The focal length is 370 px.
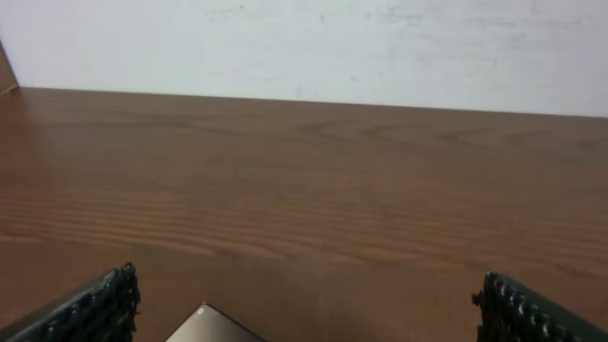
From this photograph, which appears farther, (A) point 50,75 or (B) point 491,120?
(A) point 50,75

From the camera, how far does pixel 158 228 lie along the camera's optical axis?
0.352 m

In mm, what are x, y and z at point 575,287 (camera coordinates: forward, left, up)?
(299, -229, -98)

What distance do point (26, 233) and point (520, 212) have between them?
0.486m

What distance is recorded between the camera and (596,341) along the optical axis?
0.196ft

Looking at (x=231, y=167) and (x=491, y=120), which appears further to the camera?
(x=491, y=120)

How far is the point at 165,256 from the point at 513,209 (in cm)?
35.3

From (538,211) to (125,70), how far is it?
62.6cm

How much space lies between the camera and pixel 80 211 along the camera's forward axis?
0.371 m

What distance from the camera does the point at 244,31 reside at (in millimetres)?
559

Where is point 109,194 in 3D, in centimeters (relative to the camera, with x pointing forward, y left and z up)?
(39.4, 20.5, -2.5)

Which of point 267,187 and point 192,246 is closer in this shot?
point 192,246

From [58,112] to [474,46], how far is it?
640 millimetres

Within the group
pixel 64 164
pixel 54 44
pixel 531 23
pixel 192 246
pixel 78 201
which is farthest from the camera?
pixel 54 44

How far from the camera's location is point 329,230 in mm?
354

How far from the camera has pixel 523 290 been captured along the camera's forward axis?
0.257 ft

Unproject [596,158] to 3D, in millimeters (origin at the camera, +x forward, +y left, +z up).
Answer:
(478, -397, 17)

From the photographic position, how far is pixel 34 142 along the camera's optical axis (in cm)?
48.3

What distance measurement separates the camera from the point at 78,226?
0.354 m

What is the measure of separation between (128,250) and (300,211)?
162mm

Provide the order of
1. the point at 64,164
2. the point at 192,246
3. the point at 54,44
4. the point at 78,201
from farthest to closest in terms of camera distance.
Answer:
the point at 54,44, the point at 64,164, the point at 78,201, the point at 192,246

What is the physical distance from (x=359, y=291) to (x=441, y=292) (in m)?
0.067

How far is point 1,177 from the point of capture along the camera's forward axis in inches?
16.40
